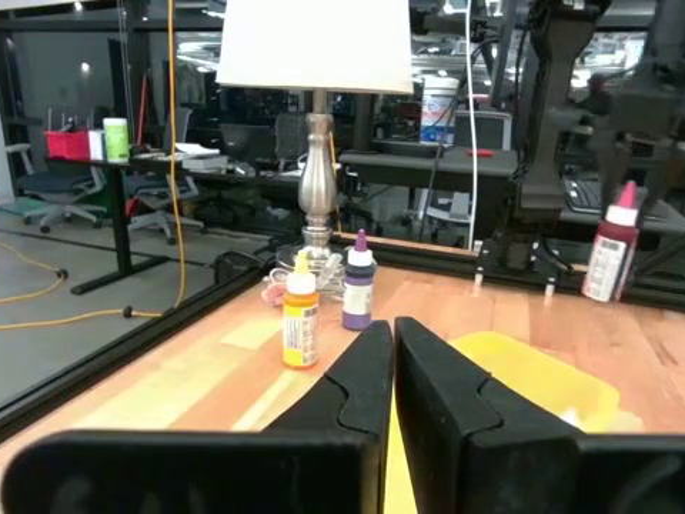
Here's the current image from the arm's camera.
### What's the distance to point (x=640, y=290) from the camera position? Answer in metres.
About 0.672 metres

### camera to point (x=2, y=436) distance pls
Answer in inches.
About 13.5 inches

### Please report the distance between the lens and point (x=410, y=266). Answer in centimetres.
About 80.1 centimetres

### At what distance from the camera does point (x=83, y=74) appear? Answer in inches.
About 119.4 inches

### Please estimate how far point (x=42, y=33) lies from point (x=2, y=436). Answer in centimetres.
About 352.3 centimetres

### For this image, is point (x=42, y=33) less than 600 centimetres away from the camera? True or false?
True

